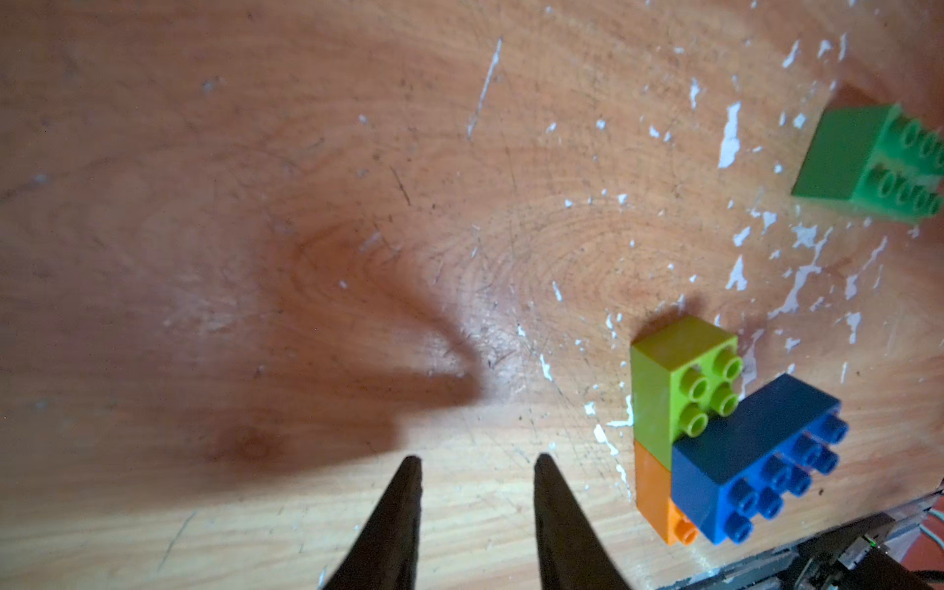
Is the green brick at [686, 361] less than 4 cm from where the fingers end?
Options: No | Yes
No
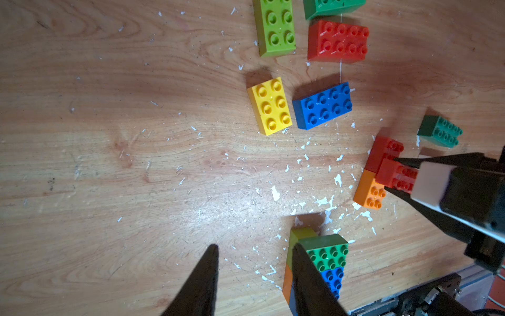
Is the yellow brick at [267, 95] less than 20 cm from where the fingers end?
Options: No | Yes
Yes
